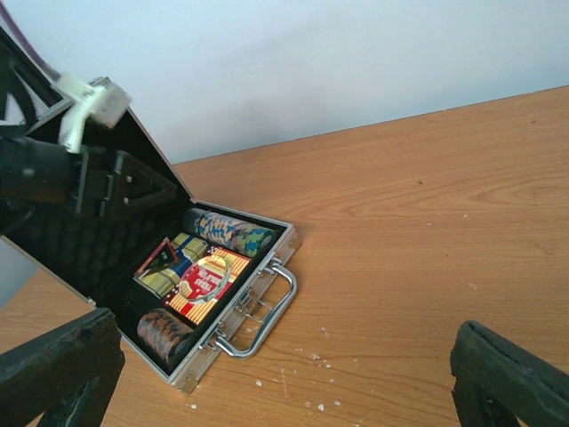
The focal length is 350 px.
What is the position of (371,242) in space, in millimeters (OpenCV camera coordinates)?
(95, 34, 381)

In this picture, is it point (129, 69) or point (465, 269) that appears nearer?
point (465, 269)

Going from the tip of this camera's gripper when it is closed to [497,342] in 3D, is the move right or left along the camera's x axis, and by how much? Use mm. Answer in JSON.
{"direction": "right", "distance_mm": 47}

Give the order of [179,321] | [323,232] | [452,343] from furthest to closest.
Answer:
[323,232] → [179,321] → [452,343]

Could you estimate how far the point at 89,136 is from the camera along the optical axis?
41.5 cm

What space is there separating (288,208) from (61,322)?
380 millimetres

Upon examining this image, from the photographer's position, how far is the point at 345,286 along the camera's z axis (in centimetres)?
35.2

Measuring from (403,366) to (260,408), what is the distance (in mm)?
126

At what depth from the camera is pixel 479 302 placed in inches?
11.25

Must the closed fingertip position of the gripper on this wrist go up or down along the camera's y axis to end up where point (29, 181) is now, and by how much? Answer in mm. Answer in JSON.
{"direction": "up", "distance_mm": 58}

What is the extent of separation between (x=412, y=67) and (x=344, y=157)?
0.16m

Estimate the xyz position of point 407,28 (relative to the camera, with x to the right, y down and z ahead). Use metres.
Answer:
(0.167, -0.247, 0.466)

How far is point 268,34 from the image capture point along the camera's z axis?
0.53 m

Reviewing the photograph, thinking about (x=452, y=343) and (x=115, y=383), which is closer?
(x=115, y=383)

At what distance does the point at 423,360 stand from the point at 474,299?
0.07 meters

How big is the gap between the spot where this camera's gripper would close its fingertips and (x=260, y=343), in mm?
264

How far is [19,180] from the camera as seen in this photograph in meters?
0.28

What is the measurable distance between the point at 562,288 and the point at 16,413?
1.099 ft

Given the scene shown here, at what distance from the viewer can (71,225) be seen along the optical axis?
0.43 metres

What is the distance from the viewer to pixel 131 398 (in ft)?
1.18

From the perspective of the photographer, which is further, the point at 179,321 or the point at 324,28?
the point at 324,28

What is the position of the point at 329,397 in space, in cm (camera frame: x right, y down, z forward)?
(3.7, 15.1, 28.1)

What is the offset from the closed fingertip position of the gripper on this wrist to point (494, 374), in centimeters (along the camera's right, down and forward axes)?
(4.5, 0.3, -1.9)

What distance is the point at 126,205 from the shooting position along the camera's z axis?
34.1 cm

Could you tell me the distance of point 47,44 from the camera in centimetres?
67.6

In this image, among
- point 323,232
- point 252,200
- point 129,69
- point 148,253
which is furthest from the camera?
point 129,69

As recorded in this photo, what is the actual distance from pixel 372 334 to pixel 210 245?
0.804 ft
